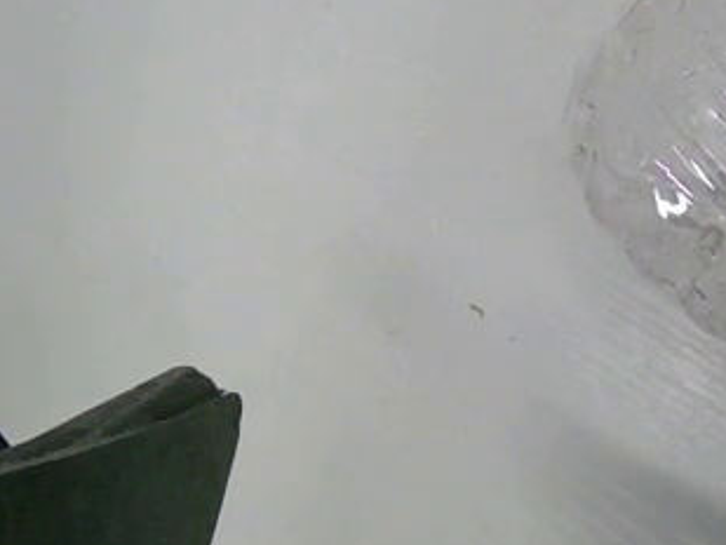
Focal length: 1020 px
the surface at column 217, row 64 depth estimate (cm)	30.3
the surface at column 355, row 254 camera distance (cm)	25.8
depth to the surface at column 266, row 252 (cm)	28.5
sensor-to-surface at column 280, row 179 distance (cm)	28.1
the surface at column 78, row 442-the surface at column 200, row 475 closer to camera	surface at column 78, row 442
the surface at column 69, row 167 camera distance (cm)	36.8
